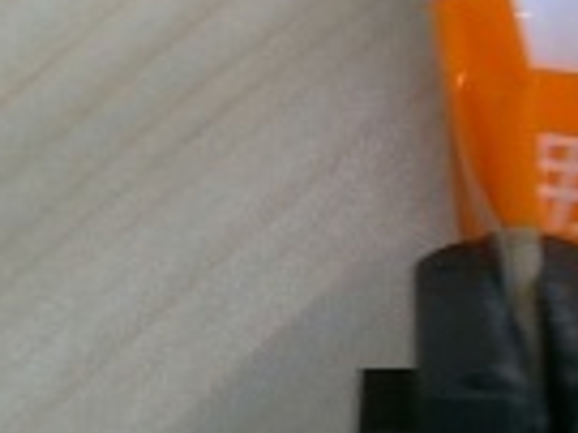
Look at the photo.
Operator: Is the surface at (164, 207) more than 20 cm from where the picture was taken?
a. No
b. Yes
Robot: a.
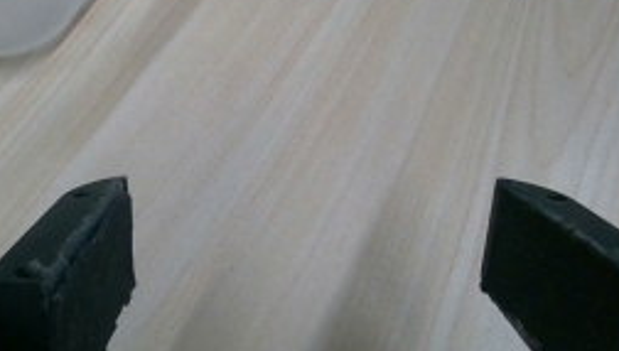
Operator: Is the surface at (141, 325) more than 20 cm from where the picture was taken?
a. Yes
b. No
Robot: b.
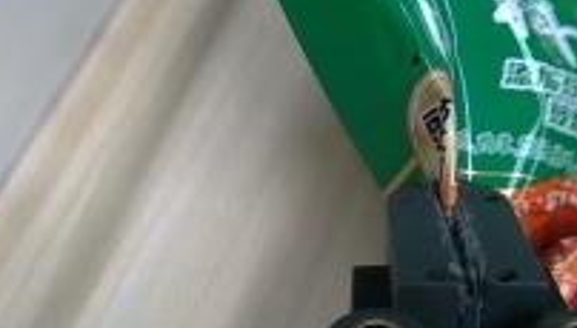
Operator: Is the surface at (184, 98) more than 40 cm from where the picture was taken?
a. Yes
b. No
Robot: b.
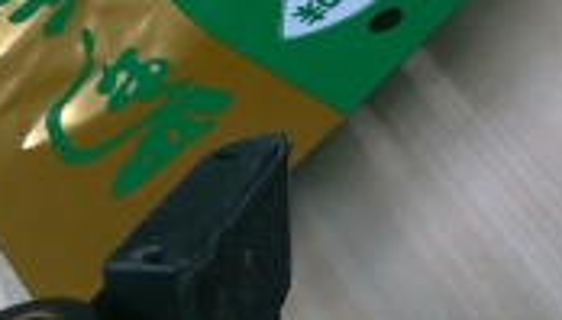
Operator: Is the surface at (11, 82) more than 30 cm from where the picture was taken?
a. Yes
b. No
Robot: b.
